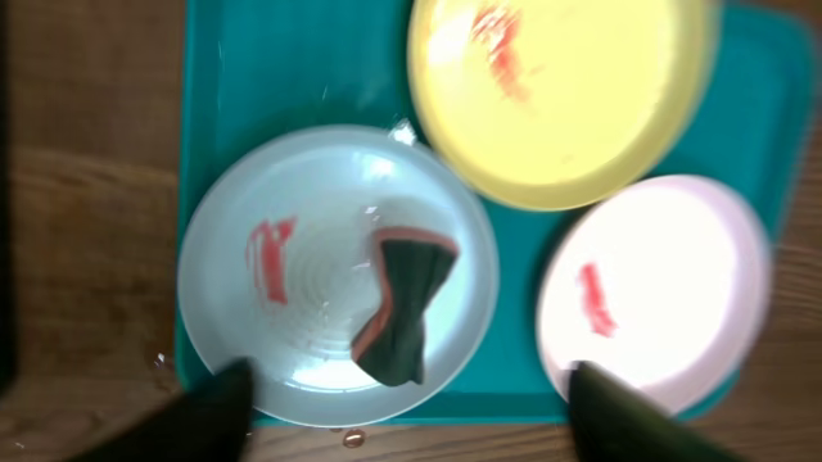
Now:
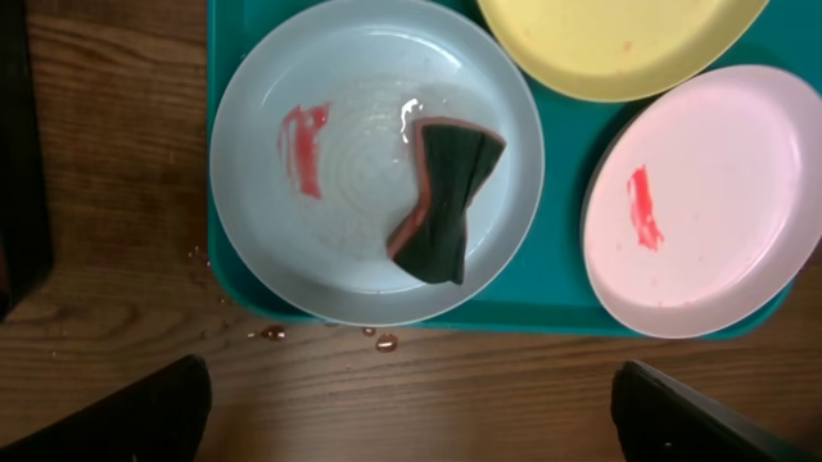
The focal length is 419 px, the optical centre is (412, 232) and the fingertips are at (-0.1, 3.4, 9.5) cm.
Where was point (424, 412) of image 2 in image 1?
out of view
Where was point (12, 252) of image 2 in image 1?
out of view
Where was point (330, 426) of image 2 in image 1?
out of view
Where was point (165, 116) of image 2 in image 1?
[137, 232]
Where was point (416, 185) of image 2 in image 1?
[379, 289]
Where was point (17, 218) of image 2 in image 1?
out of view
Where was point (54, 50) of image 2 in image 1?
[33, 177]
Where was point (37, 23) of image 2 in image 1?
[19, 154]
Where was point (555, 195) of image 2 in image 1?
[510, 290]
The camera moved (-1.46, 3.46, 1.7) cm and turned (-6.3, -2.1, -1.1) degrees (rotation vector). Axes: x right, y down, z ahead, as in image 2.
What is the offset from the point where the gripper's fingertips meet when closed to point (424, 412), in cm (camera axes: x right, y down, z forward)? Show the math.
In image 1: out of view, so can't triangulate
Depth by eye ≈ 31.6 cm
Right of the camera = (x − centre x) × depth / focal length = (424 − 412) × 31.6 / 419 = 0.9 cm
Down from the camera = (y − centre y) × depth / focal length = (412 − 232) × 31.6 / 419 = 13.6 cm
From the fingertips = (right, down, depth) − fingertips = (0.9, 13.6, 31.6) − (-0.1, 3.4, 9.5) = (1.0, 10.2, 22.1) cm
Between the fingers? no
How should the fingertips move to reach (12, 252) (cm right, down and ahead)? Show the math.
In image 1: out of view, so can't triangulate
Depth by eye ≈ 20.2 cm
Right of the camera ≈ -19.6 cm
Down from the camera ≈ 1.0 cm
From the fingertips = (right, down, depth) − fingertips = (-19.6, 1.0, 20.2) − (-0.1, 3.4, 9.5) = (-19.5, -2.4, 10.7) cm
Between the fingers? no
